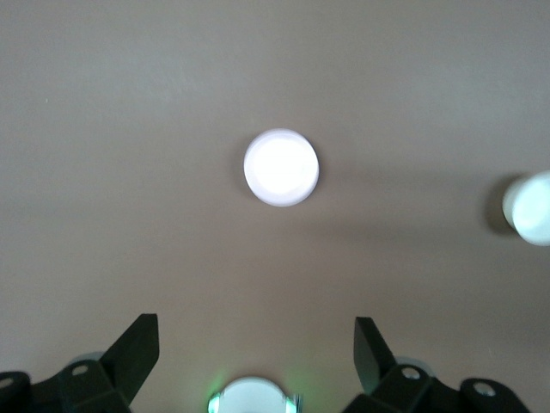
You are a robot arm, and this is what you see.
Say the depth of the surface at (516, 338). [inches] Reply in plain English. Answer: Around 26.5 inches.
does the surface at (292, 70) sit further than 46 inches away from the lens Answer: no
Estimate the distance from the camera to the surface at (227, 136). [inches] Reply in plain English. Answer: Depth: 22.8 inches.
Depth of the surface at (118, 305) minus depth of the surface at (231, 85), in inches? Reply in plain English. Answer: Roughly 4.2 inches farther from the camera.
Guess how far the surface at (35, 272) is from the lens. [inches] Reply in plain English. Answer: Depth: 25.4 inches.
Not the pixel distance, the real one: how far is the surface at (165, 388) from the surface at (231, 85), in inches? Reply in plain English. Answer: Just about 25.0 inches.
